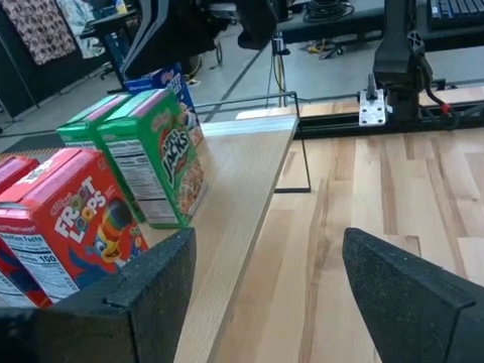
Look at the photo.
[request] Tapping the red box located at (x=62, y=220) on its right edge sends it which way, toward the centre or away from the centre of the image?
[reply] away from the centre
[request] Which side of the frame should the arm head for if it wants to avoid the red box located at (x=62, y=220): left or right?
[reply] right
